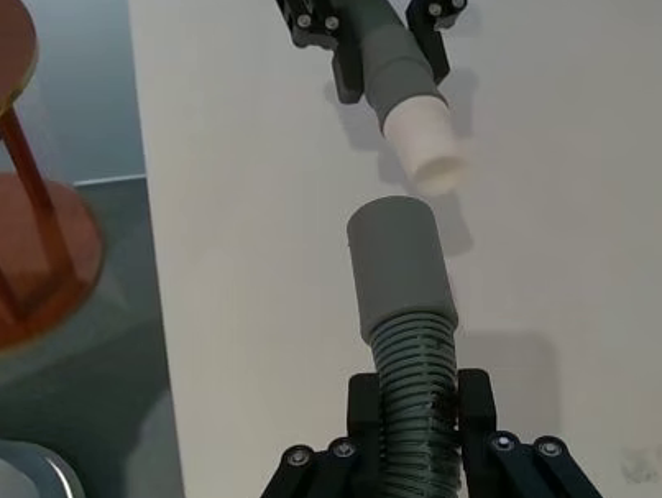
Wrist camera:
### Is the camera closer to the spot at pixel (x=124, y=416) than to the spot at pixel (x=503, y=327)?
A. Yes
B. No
B

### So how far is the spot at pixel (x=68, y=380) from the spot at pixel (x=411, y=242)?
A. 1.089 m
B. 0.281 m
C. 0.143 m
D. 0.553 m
A

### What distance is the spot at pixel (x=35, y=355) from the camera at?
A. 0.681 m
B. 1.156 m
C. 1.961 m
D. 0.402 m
B

